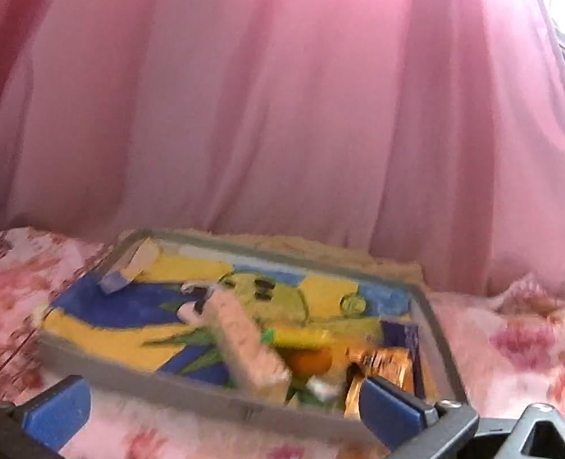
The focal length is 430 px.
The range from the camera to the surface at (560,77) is 43.8 cm.
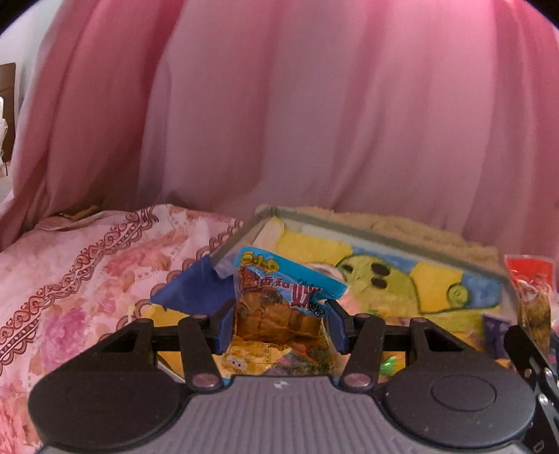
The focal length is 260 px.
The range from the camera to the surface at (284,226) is 34.5 cm.
